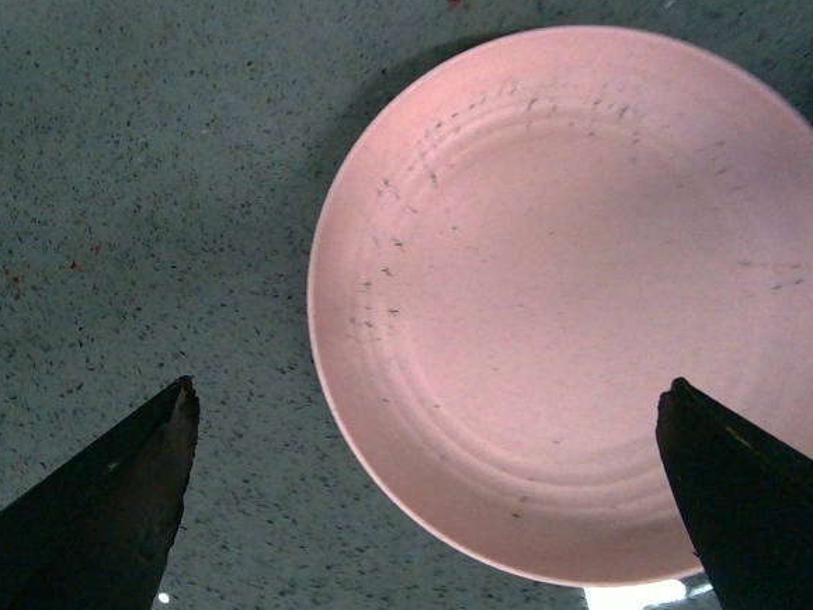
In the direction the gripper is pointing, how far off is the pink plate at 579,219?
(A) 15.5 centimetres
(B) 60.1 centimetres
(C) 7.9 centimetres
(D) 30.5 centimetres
A

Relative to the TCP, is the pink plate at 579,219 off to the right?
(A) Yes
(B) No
A

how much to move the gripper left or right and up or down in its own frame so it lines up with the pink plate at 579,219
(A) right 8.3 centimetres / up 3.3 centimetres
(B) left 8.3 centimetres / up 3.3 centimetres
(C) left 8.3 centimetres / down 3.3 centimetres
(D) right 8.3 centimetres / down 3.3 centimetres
D

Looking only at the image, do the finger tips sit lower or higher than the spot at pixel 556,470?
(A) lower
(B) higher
B

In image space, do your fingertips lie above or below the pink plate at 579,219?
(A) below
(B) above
A

